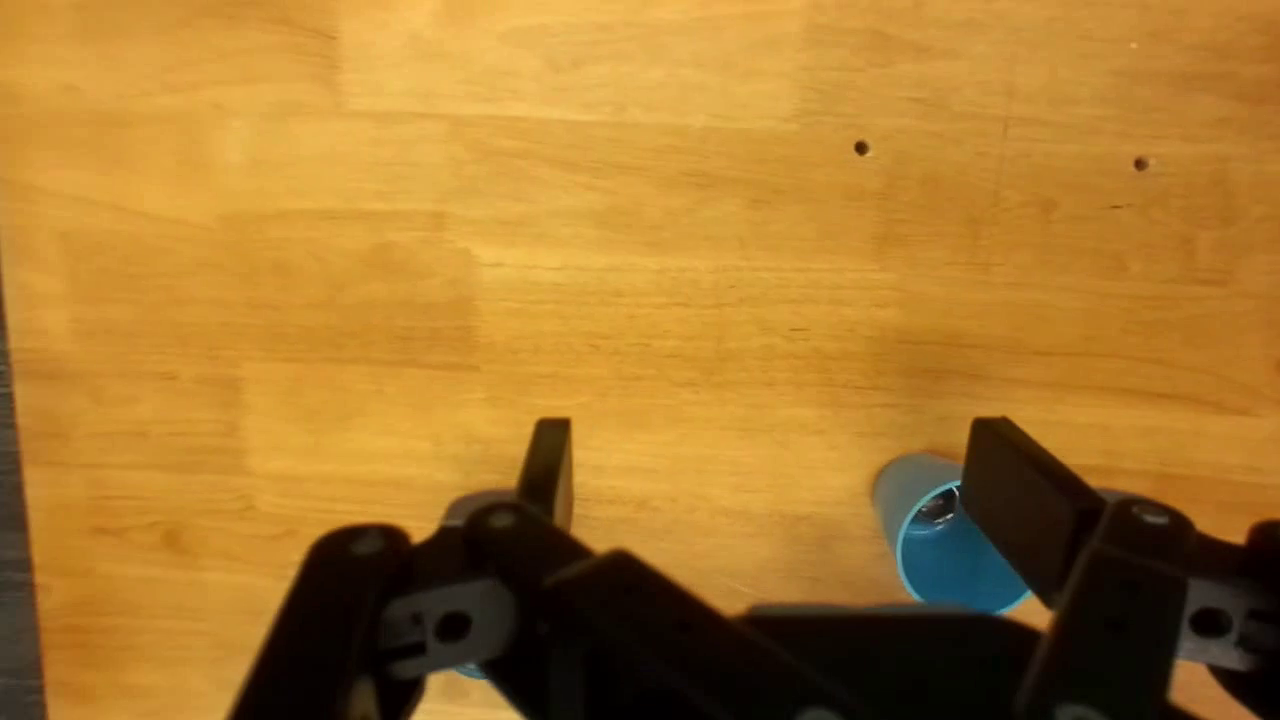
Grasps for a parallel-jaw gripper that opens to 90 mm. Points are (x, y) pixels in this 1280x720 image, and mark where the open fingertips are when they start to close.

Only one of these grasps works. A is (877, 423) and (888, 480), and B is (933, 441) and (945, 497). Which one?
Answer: B

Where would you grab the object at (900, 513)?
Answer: [[863, 468], [931, 517]]

